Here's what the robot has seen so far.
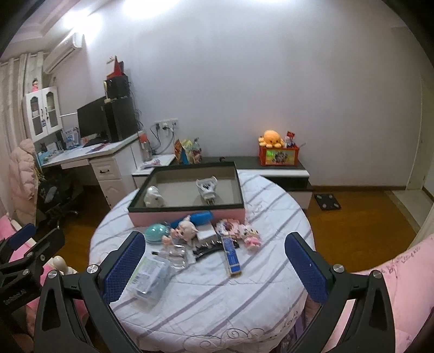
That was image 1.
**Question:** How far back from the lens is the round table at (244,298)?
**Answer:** 223 mm.

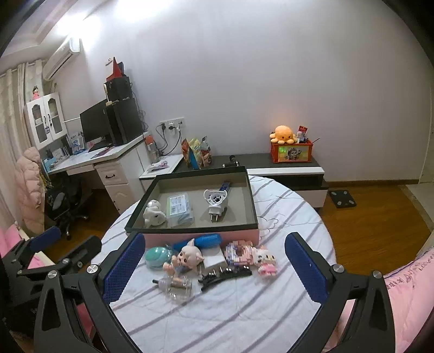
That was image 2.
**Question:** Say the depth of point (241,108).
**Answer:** 1247 mm.

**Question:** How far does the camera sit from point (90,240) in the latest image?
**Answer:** 114 mm.

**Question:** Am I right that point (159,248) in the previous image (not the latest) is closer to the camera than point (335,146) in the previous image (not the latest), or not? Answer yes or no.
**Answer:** Yes.

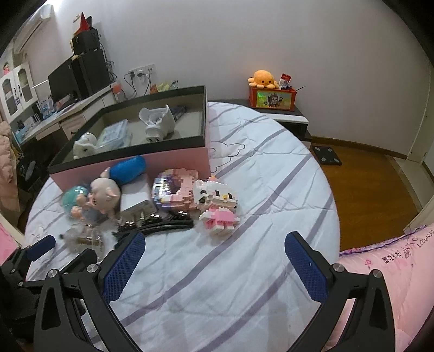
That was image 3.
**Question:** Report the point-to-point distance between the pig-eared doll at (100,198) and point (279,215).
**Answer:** 192 mm.

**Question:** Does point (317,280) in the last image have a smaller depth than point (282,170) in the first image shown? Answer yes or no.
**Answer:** Yes.

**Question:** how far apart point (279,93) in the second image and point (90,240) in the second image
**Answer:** 1425 mm.

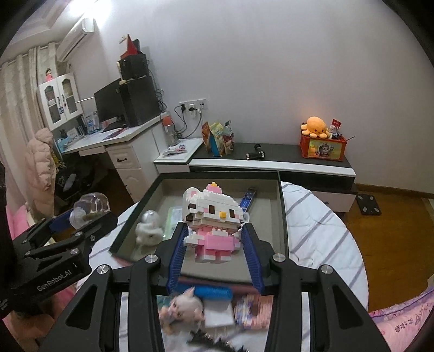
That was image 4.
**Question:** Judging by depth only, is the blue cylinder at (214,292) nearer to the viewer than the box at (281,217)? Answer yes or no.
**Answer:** Yes.

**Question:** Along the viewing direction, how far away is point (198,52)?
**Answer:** 951 mm.

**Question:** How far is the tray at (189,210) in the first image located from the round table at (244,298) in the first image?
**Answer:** 213 mm.

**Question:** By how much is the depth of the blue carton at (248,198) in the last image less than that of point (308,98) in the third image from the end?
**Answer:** 742 mm.

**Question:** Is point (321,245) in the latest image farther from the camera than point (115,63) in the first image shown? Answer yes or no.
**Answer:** No.

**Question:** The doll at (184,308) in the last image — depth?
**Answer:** 162 mm.

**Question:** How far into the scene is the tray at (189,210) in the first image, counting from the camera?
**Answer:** 360 mm.

